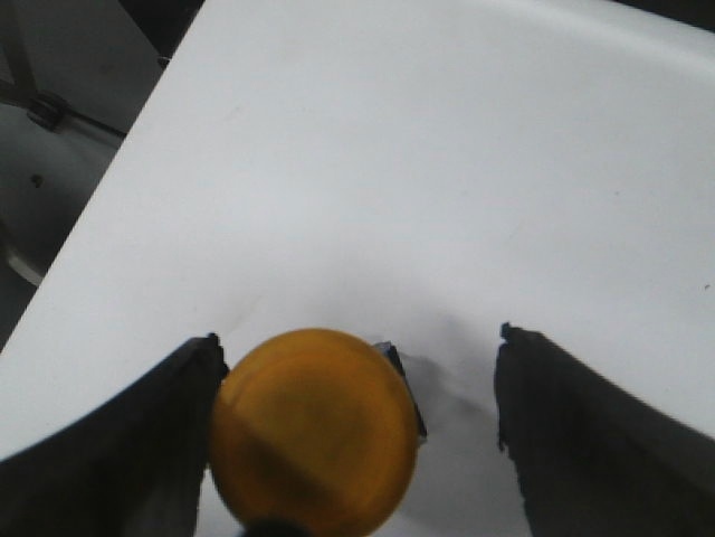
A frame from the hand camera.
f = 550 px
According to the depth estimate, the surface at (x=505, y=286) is 18 centimeters from the camera.
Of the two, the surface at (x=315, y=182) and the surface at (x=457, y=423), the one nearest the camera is the surface at (x=457, y=423).
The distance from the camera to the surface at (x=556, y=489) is 9 centimeters.
